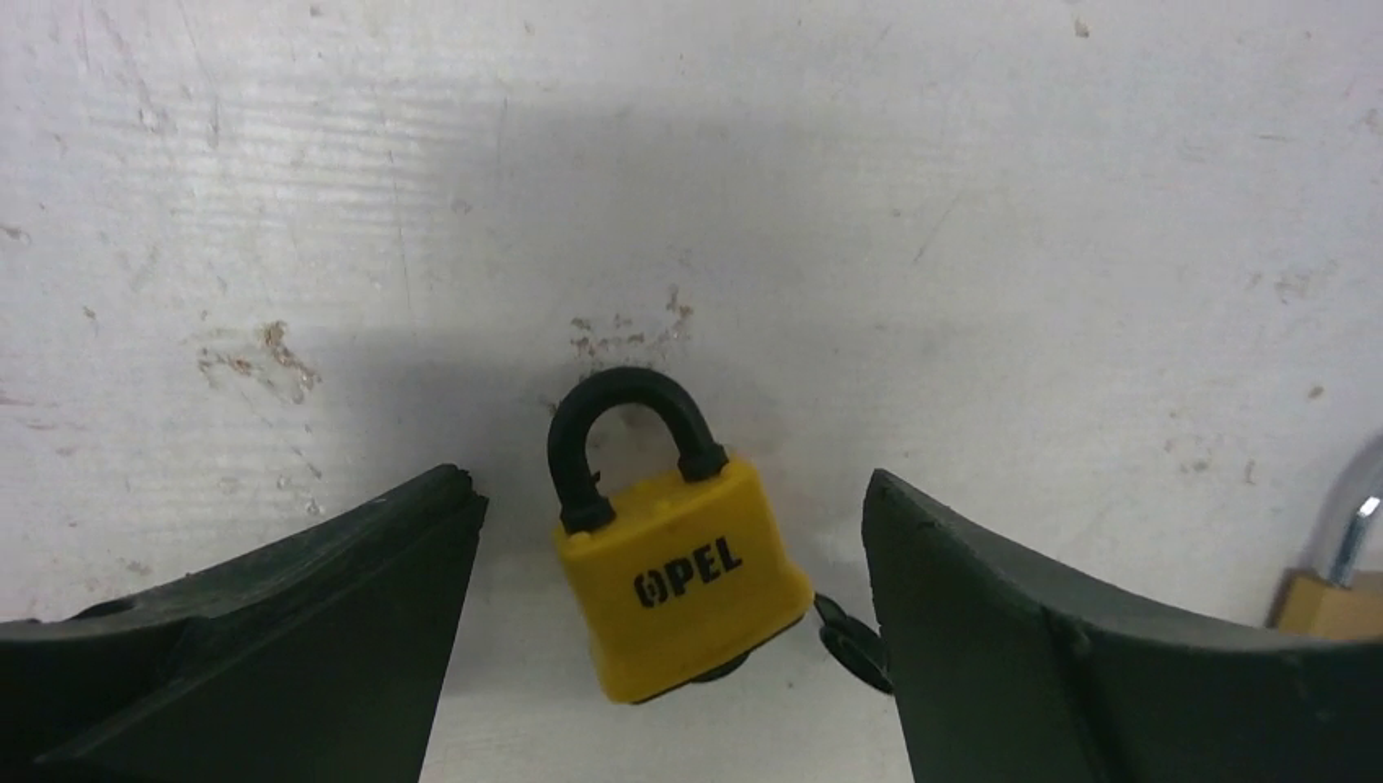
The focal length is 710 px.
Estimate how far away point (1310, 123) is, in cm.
17.7
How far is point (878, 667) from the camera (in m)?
0.17
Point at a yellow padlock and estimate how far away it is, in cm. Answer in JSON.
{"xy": [689, 586], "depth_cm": 14.0}
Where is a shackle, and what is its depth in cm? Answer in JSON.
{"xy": [622, 384], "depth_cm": 14.2}
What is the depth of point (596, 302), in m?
0.15
